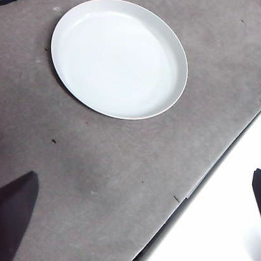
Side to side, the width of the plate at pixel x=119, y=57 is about 18.7 centimetres.
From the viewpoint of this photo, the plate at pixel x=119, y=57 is 40.0 centimetres away.
